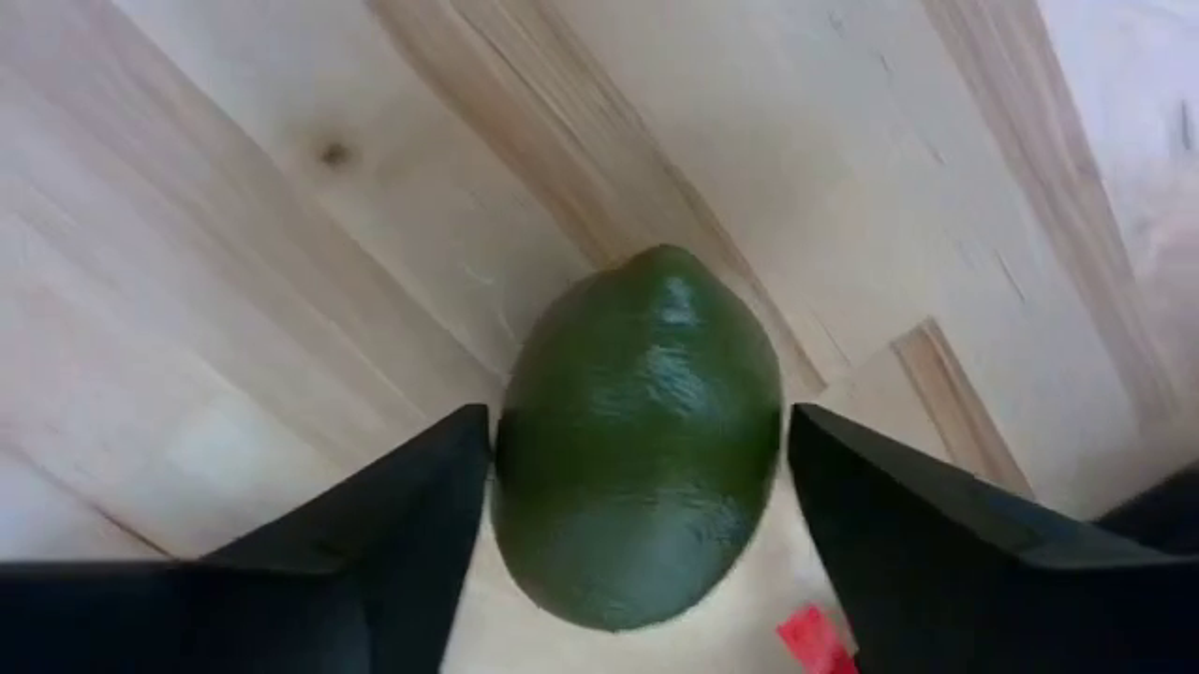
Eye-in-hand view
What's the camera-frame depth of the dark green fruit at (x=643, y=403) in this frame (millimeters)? 97
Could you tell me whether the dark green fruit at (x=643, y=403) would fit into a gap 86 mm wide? yes
